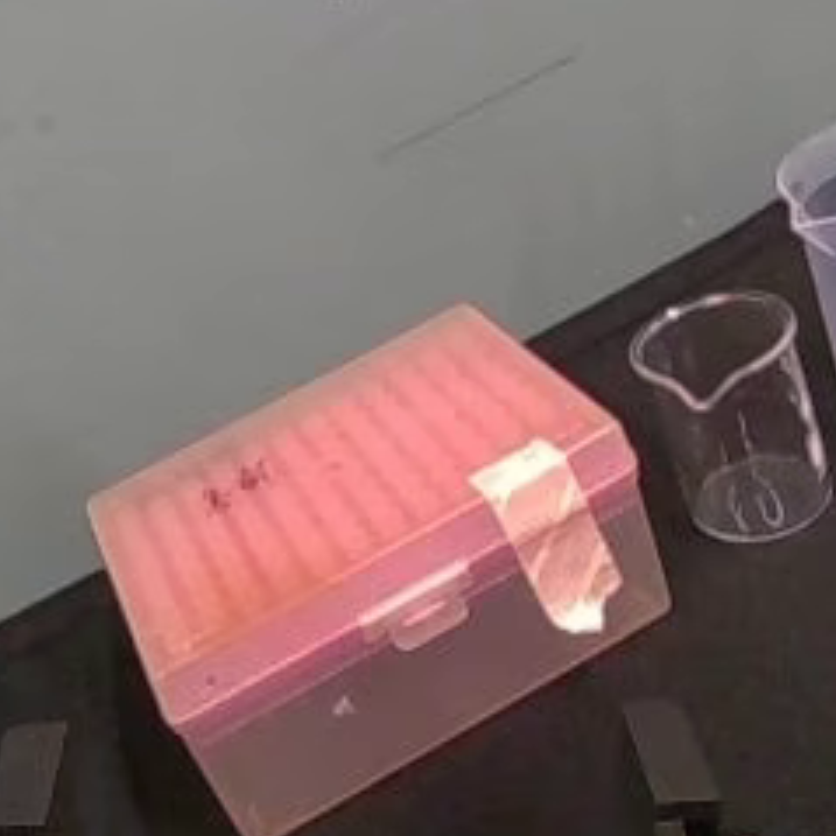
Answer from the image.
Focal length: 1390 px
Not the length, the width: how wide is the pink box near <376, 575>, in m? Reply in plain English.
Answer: The breadth of the pink box near <376, 575> is about 0.120m.
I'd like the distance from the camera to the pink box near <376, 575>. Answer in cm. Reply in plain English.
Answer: The pink box near <376, 575> lies at roughly 31.2cm from the camera.
